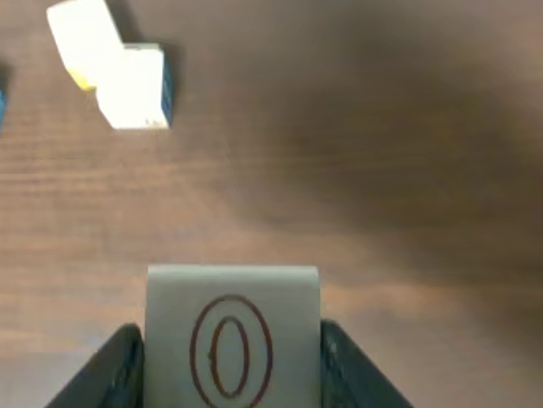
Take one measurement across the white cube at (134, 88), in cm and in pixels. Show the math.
Actual size ≈ 4.1 cm
Edge pixels: (134, 45), (134, 128)
Size in the image = 128 − 45 = 83 px
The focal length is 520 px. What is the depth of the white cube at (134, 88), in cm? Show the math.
Depth = focal length × actual size / size in the image = 520 × 4.1 / 83 = 25.7 cm
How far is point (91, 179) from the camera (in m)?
0.269
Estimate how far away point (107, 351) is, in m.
0.080
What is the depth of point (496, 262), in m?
0.248
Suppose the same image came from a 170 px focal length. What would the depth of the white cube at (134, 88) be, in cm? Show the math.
Depth = focal length × actual size / size in the image = 170 × 4.1 / 83 = 8.4 cm
